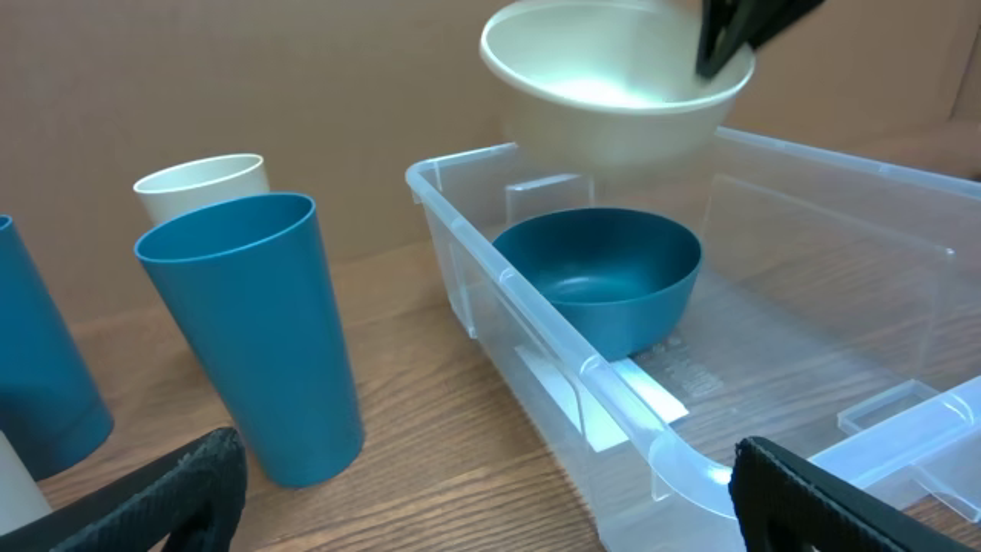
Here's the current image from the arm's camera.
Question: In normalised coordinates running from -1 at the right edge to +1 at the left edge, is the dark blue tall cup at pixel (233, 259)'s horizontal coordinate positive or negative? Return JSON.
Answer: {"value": "positive"}

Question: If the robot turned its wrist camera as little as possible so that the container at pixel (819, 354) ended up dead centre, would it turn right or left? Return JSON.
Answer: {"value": "right"}

